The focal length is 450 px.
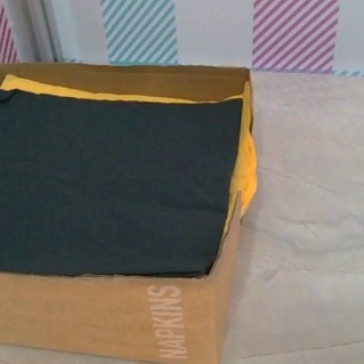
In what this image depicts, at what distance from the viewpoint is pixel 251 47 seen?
0.496 m

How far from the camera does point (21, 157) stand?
0.284m

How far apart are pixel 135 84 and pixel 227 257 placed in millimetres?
198

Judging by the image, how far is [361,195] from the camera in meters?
0.286

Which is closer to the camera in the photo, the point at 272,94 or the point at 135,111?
the point at 135,111

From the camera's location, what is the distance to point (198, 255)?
204mm

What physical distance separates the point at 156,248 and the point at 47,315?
0.055 meters

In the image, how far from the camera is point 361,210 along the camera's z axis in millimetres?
274

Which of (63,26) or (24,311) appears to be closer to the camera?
(24,311)

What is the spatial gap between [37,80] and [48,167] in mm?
115

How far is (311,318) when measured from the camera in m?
0.211

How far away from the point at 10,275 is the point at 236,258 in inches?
4.62

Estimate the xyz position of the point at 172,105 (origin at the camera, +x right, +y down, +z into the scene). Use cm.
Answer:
(-0.6, -5.6, 32.9)

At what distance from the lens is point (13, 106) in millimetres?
335

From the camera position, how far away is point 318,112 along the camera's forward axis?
385 mm

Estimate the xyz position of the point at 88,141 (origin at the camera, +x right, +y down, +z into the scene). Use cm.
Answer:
(-6.1, -2.6, 29.7)
